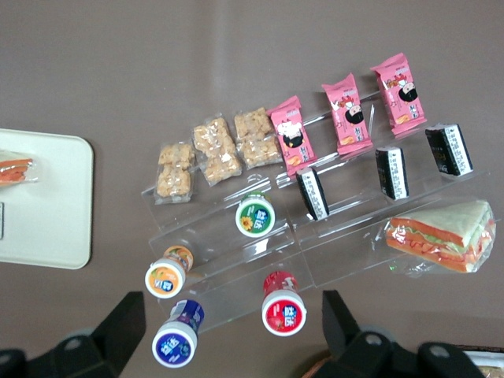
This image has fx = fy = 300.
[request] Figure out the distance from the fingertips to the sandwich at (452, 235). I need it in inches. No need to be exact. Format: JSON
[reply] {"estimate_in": 12}
